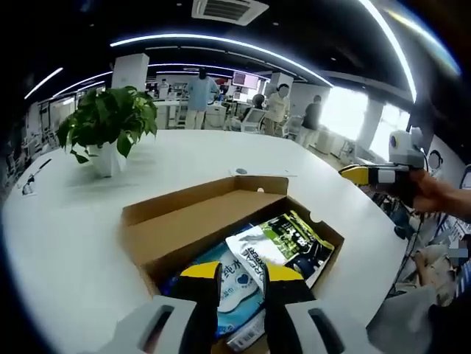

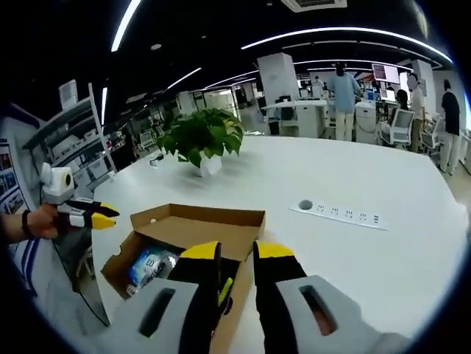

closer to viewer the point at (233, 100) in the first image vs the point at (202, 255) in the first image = point at (202, 255) in the first image
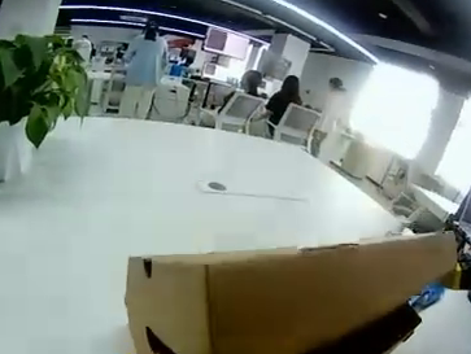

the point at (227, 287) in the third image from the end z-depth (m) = 0.180
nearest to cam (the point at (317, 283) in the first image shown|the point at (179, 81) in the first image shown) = point at (317, 283) in the first image shown
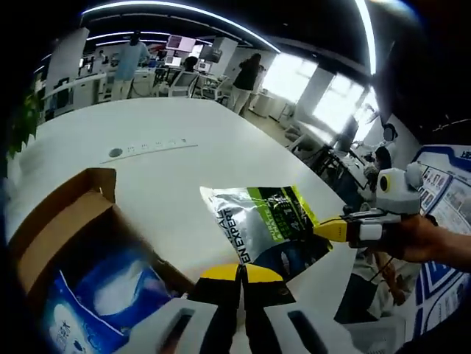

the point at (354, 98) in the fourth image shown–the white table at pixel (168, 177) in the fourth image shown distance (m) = 4.682
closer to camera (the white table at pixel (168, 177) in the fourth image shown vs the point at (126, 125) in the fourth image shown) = white table at pixel (168, 177) in the fourth image shown
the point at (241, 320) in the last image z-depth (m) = 0.162
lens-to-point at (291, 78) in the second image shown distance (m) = 4.051
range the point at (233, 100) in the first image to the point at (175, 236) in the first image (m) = 3.243
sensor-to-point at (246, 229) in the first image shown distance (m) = 0.239
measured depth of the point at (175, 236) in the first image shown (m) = 0.197
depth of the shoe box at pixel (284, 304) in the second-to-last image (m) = 0.085
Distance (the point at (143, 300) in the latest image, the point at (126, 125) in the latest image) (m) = 0.540
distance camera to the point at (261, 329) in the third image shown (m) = 0.079
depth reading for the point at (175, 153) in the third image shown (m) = 0.746
